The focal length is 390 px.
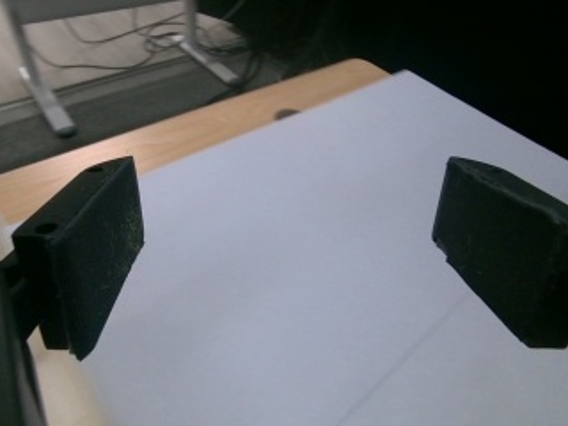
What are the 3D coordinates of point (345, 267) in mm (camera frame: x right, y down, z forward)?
(57, 51, 364)

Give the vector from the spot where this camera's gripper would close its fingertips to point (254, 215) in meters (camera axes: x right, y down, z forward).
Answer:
(-0.029, 0.007, 0.282)

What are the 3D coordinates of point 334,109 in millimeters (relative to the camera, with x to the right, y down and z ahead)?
(71, -148, 551)

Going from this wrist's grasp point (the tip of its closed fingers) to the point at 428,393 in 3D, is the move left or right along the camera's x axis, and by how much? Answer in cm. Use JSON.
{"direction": "right", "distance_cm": 11.0}

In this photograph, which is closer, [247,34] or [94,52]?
[94,52]

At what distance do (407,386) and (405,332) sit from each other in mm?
44

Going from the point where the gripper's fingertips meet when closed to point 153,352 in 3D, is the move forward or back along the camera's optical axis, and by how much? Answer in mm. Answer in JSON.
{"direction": "forward", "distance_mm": 173}

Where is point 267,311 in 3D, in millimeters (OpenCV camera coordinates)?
(-14, 82, 320)

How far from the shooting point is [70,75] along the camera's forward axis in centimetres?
172.1

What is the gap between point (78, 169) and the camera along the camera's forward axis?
0.427 metres

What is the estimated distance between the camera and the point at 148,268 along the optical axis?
327 mm

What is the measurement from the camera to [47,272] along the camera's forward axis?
2.63 inches

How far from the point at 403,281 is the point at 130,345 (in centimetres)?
24.3

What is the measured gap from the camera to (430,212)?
1.427 ft

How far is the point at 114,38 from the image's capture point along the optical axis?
2022mm

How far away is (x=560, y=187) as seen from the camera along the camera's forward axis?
1.667 feet

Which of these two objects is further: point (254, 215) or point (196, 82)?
point (196, 82)

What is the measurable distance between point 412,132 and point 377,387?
0.365 metres

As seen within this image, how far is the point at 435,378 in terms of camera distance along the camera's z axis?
1.002ft

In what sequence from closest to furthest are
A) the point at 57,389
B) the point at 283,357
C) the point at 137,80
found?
the point at 57,389 → the point at 283,357 → the point at 137,80

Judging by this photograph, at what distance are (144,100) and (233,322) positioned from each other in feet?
5.235

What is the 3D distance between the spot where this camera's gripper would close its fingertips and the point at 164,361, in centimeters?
22.2

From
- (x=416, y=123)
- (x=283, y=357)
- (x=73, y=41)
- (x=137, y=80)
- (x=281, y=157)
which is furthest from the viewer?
(x=73, y=41)

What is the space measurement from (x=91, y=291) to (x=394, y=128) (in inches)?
20.45

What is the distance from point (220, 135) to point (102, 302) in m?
0.448

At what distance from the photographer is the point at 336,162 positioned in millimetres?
468

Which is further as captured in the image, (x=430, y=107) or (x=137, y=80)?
(x=137, y=80)
